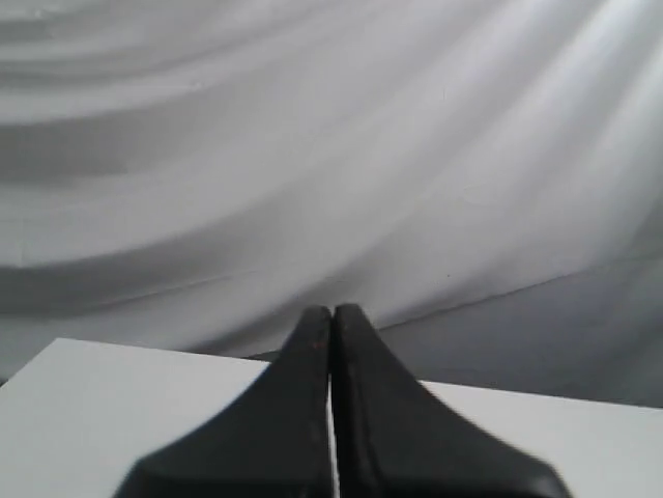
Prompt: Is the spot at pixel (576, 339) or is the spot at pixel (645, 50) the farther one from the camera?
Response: the spot at pixel (576, 339)

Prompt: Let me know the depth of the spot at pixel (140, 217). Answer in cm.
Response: around 95.3 cm

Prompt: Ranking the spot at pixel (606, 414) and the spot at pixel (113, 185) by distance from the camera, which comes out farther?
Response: the spot at pixel (113, 185)

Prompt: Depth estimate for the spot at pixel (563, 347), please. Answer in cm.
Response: around 102.4 cm

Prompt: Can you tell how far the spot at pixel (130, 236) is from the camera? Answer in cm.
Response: around 96.6 cm

